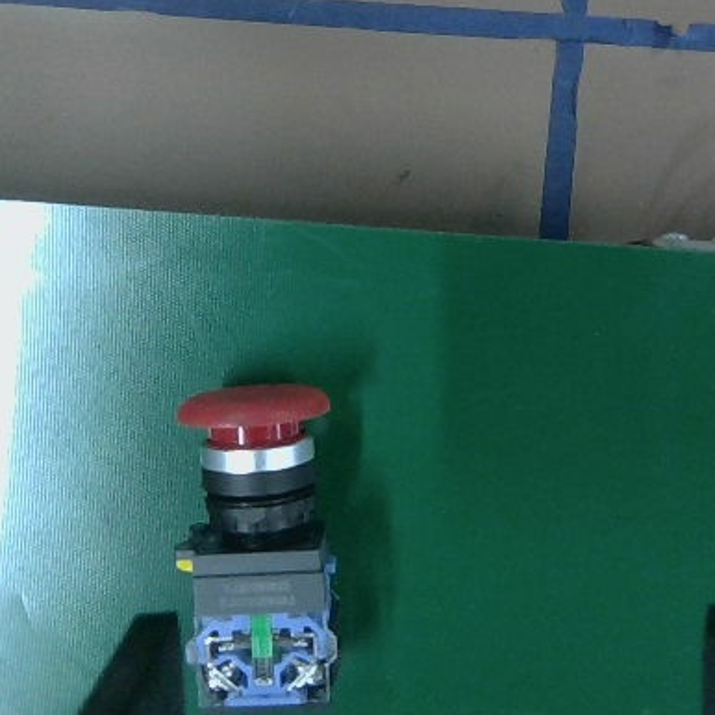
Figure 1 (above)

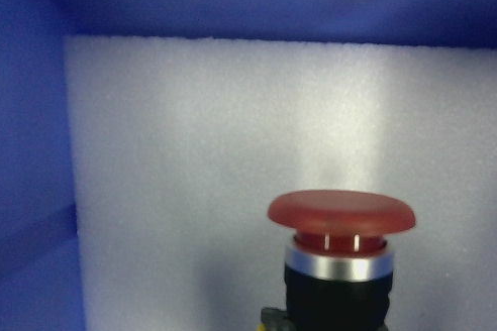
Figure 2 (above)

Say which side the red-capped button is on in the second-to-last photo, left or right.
left
